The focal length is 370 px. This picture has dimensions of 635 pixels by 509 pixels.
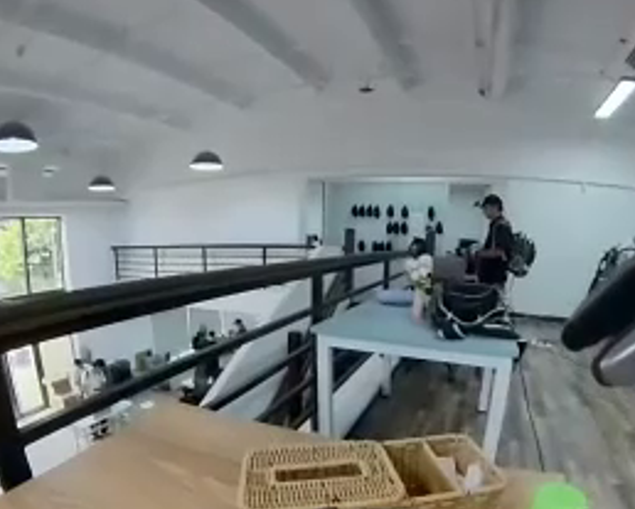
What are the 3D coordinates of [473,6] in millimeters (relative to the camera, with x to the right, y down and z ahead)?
(1463, -2499, 3260)

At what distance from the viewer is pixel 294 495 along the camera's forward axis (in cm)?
34.1

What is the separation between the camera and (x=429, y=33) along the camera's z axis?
4.210 m

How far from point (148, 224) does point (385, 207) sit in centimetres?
439.7

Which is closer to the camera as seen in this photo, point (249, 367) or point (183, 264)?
point (249, 367)

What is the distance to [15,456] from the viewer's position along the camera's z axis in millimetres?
520

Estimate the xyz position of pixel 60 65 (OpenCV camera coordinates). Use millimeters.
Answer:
(-3335, -2601, 4285)

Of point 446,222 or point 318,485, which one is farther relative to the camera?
point 446,222

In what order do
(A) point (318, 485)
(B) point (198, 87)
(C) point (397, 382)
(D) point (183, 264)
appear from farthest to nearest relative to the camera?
(D) point (183, 264), (B) point (198, 87), (C) point (397, 382), (A) point (318, 485)

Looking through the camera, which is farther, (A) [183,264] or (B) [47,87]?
(A) [183,264]

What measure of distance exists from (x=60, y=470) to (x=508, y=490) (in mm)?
739

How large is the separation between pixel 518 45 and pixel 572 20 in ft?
2.702

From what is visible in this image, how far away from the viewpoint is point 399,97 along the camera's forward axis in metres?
5.774

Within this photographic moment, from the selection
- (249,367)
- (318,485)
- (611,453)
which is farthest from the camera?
(249,367)

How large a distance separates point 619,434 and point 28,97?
25.431 ft

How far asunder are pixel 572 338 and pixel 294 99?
22.017 feet

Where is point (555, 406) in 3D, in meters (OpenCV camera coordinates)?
(1.795, 1.093, 2.311)

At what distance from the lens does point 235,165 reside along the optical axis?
6.687 metres

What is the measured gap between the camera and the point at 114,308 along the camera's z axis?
0.760 meters

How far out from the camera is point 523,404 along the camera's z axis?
2394mm

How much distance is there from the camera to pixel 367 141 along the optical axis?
6011 millimetres

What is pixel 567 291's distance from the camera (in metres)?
4.866

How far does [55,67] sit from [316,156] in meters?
4.041
